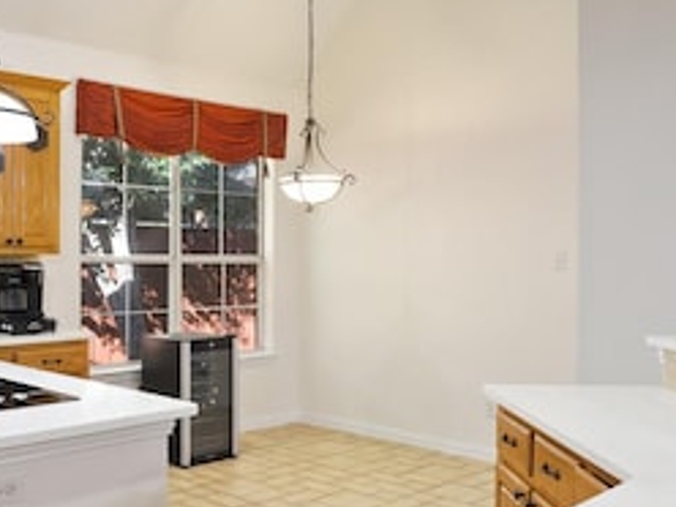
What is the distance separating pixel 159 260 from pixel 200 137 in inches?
37.7

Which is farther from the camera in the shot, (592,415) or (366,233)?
(366,233)

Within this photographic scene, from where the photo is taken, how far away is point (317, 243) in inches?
267

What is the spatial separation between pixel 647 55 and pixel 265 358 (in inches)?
133

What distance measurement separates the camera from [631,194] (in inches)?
209

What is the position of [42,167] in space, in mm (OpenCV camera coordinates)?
(-1805, -523, 4748)

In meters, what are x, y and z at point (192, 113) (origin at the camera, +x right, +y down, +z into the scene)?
(-1.09, -1.03, 5.88)

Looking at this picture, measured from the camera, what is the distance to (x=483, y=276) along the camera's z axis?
5.73 metres

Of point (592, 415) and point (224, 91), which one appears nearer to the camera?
point (592, 415)

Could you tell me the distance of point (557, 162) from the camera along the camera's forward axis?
17.7 ft

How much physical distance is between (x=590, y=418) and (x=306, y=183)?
2.98 metres

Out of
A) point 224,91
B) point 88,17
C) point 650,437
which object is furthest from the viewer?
point 224,91

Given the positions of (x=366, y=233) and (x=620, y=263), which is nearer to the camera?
(x=620, y=263)

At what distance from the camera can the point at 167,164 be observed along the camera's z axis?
6.04 m

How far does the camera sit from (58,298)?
5.17 meters

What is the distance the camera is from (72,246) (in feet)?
17.3

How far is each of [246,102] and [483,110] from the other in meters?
1.82

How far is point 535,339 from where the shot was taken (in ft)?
17.9

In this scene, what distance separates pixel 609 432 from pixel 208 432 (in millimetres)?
3544

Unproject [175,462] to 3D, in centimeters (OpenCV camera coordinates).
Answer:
(-109, 137, 531)

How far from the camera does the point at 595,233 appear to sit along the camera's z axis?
531 cm

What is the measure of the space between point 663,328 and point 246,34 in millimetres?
3374

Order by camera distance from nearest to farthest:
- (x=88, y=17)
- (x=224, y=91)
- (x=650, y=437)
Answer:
(x=650, y=437) < (x=88, y=17) < (x=224, y=91)
